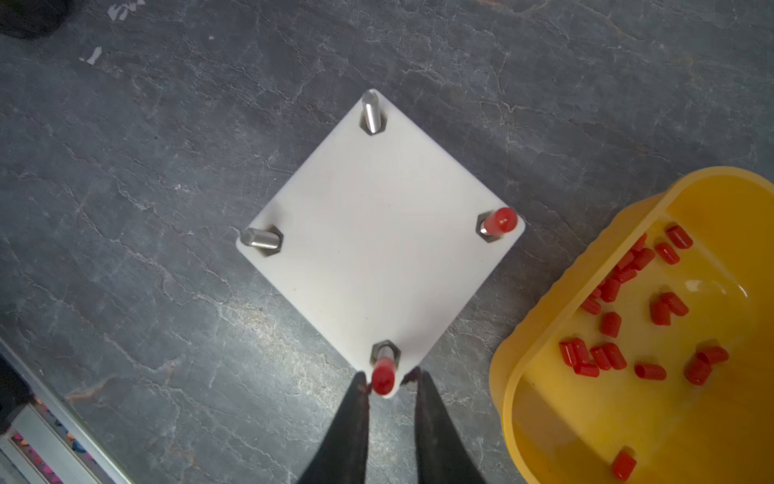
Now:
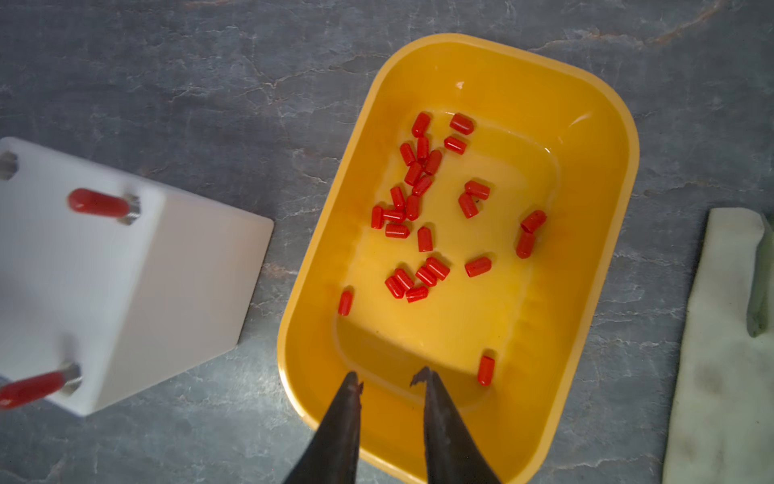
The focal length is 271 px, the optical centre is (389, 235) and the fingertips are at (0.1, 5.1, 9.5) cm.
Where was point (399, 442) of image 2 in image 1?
out of view
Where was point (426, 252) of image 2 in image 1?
[607, 336]
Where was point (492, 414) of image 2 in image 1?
out of view
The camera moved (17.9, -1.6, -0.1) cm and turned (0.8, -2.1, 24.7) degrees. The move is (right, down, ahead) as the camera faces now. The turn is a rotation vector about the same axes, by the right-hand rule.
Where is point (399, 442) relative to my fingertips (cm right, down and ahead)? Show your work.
Match in image 1: out of view, so can't triangulate
Depth: about 18.2 cm
Right of the camera: about 0.7 cm
Down from the camera: about 12.9 cm
Offset = (right, down, depth) - fingertips = (0.7, 12.9, 18.2) - (0.1, 5.1, 9.5) = (0.6, 7.8, 8.7) cm
Between the fingers? no
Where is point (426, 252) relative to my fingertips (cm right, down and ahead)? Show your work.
Match in image 1: (607, 336)
Lens distortion: small
Corrected for the turn = (607, 336) rotated by (-0.8, 2.1, -24.7) degrees = (649, 237)
Parallax in x = 649 - 426 = 223 px
Pixels from centre = 649 - 389 = 260 px
Depth = (focal length * move right - pixels from centre * move ahead) / parallax = (271 * 17.9 - 260 * (-0.1)) / 223 = (4850.9 - (-26)) / 223 = 4876.9 / 223 = 21.9 cm
Right of the camera = (x - centre x) * depth / focal length = (426 - 389) * 21.9 / 271 = 3.0 cm
Down from the camera = (y - centre y) * depth / focal length = (252 - 235) * 21.9 / 271 = 1.4 cm
Offset = (right, down, depth) - fingertips = (3.0, 1.4, 21.9) - (0.1, 5.1, 9.5) = (2.9, -3.7, 12.4) cm
Between the fingers? no
